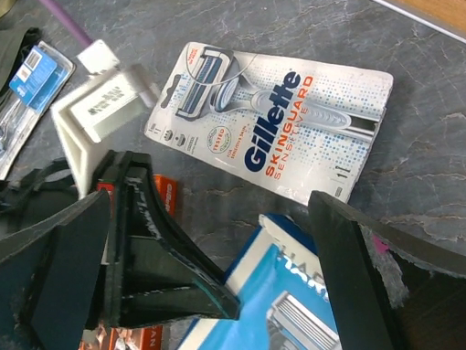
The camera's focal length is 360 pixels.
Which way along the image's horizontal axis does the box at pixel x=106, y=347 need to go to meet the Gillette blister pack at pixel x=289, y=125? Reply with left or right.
right

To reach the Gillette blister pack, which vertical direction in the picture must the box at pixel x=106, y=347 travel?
up

